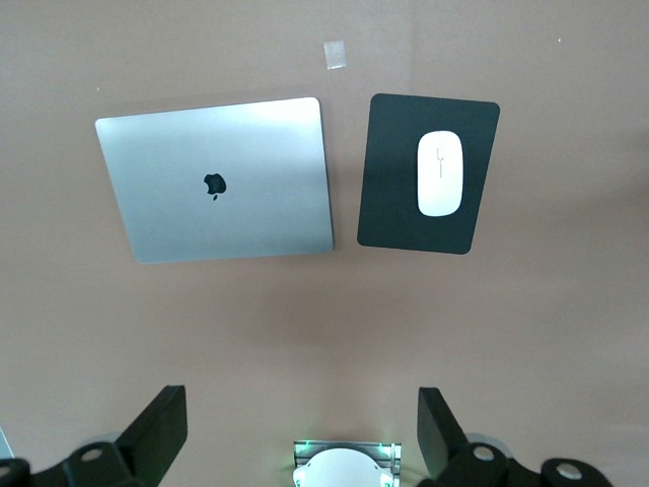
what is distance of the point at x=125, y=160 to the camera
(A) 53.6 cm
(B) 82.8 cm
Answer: A
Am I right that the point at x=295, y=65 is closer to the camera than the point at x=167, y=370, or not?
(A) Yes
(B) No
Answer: A
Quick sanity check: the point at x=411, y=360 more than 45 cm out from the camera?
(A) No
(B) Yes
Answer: B
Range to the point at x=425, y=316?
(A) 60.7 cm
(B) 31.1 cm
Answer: A
